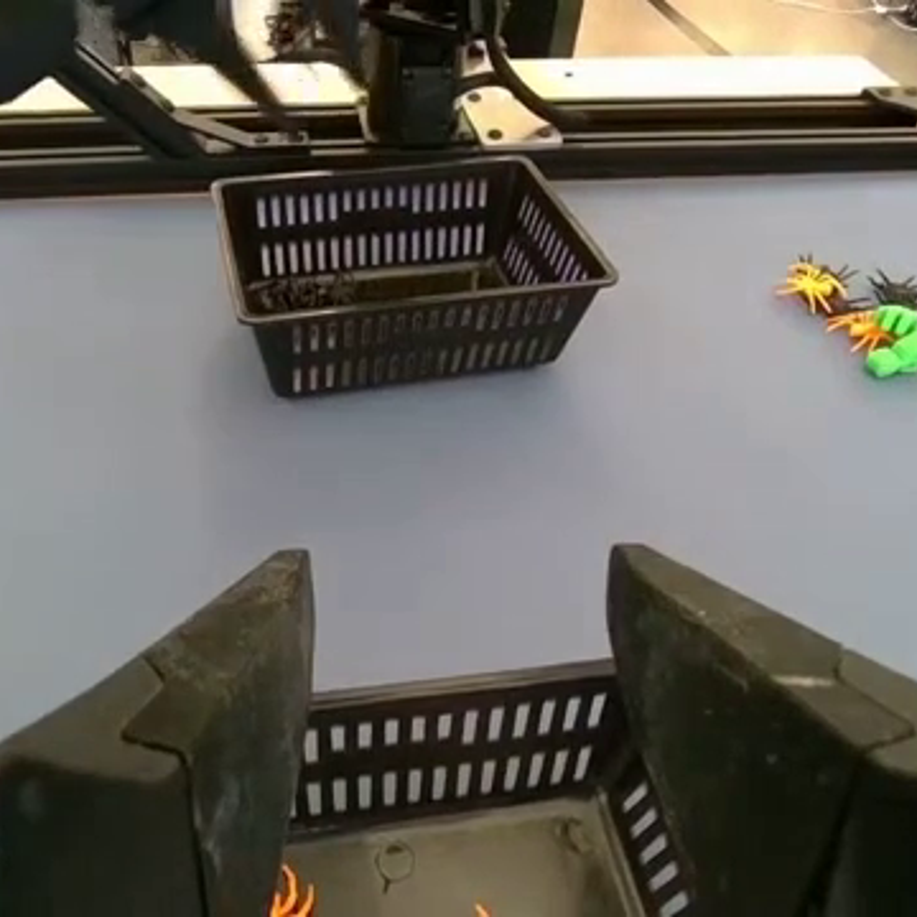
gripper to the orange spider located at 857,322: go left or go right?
Right.
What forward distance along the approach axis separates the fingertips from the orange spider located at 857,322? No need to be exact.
0.30 metres.
